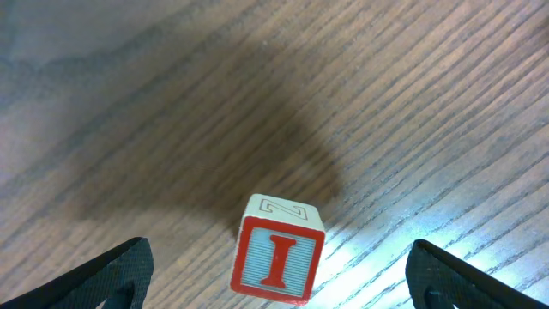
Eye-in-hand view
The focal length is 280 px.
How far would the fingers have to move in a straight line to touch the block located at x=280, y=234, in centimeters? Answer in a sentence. Distance from the claw tips to the block located at x=280, y=234 is estimated at 0.7 centimeters.
